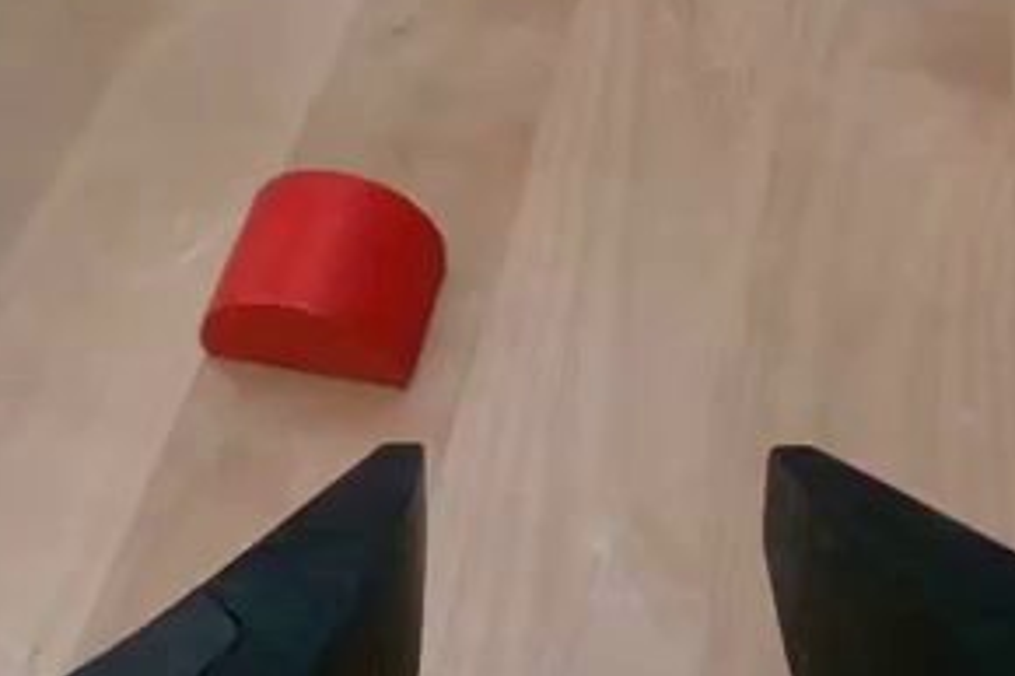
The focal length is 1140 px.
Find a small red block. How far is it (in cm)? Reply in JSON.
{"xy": [330, 274], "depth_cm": 19.1}
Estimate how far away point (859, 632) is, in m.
0.08
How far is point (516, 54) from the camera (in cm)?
24.5
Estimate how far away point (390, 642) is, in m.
0.09
